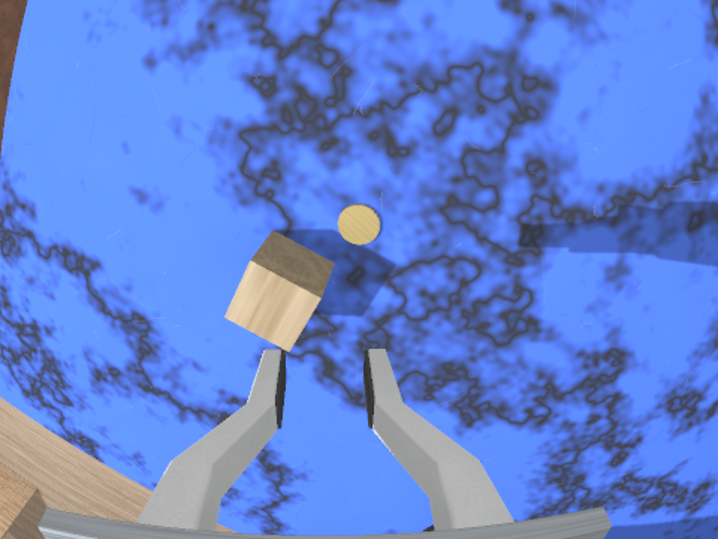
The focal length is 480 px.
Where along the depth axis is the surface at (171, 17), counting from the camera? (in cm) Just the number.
19.5

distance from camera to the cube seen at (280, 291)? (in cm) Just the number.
21.3

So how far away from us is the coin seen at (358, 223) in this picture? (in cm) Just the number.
23.0

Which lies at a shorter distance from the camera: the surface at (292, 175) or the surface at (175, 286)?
surface at (292, 175)

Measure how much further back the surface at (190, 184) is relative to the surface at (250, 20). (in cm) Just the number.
4.0

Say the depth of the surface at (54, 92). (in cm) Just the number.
21.7

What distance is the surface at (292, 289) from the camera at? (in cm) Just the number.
21.2

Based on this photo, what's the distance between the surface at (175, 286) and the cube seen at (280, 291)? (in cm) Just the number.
8.6

